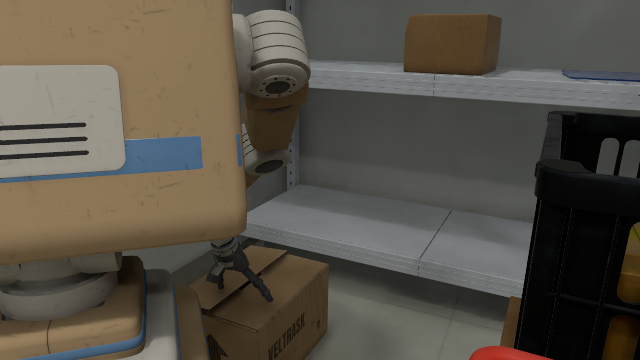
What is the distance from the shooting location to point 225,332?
3.712 ft

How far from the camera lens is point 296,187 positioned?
2141 mm

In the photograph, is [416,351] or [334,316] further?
[334,316]

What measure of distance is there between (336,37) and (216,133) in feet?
5.270

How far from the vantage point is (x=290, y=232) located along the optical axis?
5.468 feet

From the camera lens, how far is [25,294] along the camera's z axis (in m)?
0.508

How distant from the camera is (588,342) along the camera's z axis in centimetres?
39.7

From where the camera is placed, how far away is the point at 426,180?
1.971 metres

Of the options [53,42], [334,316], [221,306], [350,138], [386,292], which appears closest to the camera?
[53,42]

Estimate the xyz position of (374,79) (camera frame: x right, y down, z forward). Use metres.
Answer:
(0.159, -0.293, 1.386)

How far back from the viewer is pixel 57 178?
0.441 m

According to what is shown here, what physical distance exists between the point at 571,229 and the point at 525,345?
0.382ft

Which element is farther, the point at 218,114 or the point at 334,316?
the point at 334,316

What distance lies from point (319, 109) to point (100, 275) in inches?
64.27

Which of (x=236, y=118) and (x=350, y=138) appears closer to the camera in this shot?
(x=236, y=118)

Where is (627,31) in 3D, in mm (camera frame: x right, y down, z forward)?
(996, -481, 1539)

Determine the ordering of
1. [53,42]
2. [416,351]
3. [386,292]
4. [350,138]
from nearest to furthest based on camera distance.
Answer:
[53,42]
[416,351]
[386,292]
[350,138]

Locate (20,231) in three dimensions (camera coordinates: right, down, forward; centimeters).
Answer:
(-27.3, 4.7, 43.4)

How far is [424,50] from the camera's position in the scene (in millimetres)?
1336

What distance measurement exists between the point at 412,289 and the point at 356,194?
0.506m

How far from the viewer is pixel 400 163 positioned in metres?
2.003

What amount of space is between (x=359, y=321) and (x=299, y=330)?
30.8 cm

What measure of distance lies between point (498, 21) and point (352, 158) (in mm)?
875
